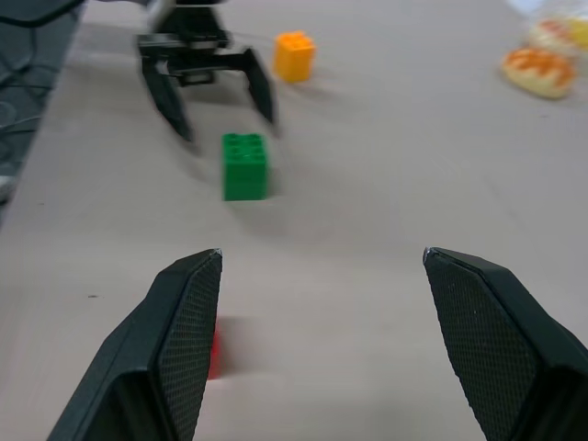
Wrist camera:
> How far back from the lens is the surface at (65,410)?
about 5.5 centimetres
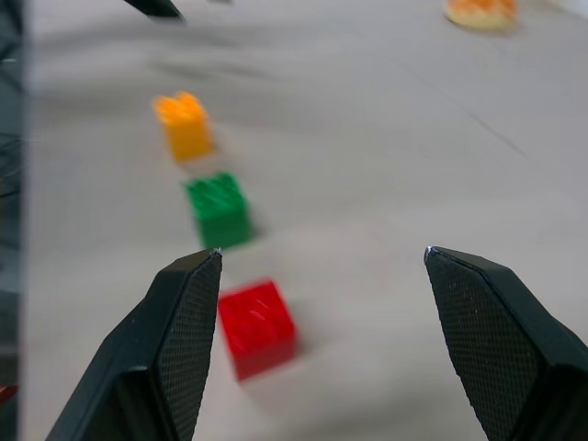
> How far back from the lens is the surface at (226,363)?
about 18.4 centimetres
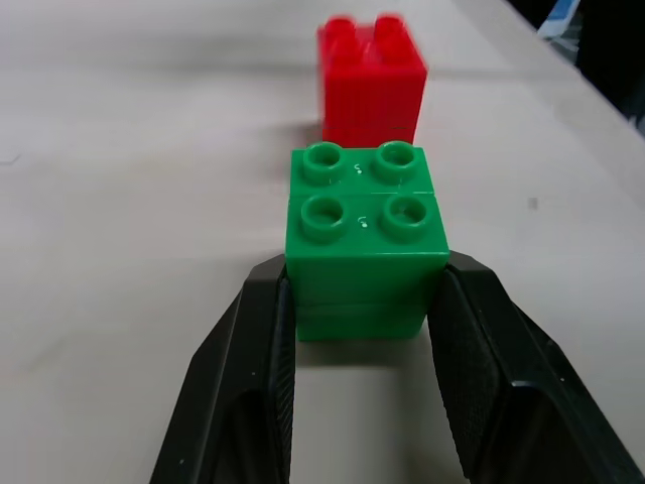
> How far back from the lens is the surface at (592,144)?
about 16.0 centimetres
